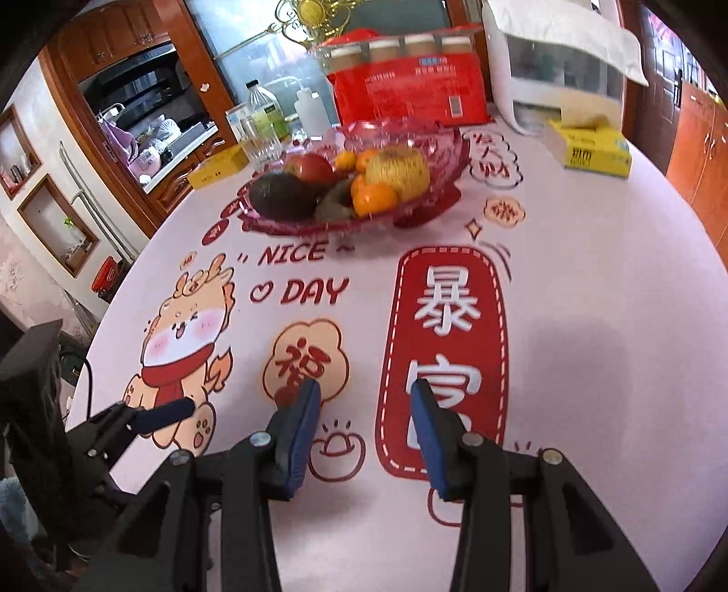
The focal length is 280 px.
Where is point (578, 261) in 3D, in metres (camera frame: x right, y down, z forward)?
(0.209, -0.051, 0.210)

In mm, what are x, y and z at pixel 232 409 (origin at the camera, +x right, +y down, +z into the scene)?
(-119, 86, 219)

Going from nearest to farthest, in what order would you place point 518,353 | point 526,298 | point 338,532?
point 338,532 < point 518,353 < point 526,298

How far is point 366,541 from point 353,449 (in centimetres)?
6.9

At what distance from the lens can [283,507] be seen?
163 millimetres

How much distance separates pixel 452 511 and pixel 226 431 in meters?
0.193

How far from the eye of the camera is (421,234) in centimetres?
27.7

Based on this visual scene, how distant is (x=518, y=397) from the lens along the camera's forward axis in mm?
168

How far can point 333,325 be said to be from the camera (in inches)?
9.49

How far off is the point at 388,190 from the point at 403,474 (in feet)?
0.737

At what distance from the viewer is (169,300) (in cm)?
34.2

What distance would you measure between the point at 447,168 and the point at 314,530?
348 millimetres

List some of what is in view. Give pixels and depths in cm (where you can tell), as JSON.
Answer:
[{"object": "brown fruit", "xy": [285, 399]}, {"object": "red package", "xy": [410, 87], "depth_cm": 35.6}, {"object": "yellow box", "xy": [591, 153]}, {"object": "white appliance", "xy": [559, 68]}]

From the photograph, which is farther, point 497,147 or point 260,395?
point 497,147

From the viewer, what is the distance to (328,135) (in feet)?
1.170

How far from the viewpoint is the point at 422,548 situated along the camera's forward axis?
0.128 m

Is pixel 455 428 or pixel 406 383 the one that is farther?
pixel 406 383

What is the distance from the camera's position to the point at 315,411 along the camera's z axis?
0.328 feet
